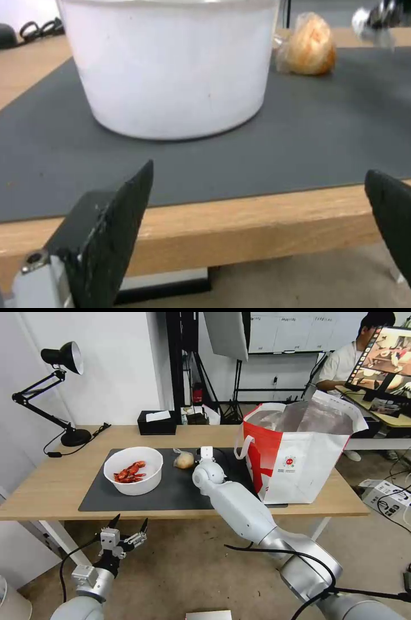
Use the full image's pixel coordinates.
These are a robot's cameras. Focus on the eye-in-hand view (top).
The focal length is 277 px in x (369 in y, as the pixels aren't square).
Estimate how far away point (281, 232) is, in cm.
19.4
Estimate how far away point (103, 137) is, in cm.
26.2
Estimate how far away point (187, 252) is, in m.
0.189
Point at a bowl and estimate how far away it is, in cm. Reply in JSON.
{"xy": [169, 58], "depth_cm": 21.6}
